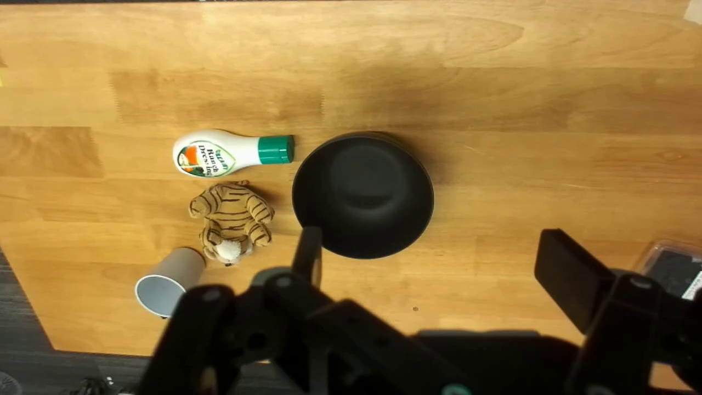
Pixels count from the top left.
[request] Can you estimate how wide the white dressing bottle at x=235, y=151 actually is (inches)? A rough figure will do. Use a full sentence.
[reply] For the white dressing bottle at x=235, y=151, the width is 2 inches.
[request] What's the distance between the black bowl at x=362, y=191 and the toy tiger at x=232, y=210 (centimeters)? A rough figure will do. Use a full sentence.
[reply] The black bowl at x=362, y=191 and the toy tiger at x=232, y=210 sit about 17 centimeters from each other.
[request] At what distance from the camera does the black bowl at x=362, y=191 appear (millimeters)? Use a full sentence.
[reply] The distance from the camera to the black bowl at x=362, y=191 is 541 millimeters.
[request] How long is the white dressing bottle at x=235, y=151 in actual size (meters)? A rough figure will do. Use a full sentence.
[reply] Measured along its longest side, the white dressing bottle at x=235, y=151 is about 0.15 meters.
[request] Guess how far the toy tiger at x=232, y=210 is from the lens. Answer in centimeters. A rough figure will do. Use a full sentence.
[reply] Looking through the camera, the toy tiger at x=232, y=210 is about 52 centimeters away.
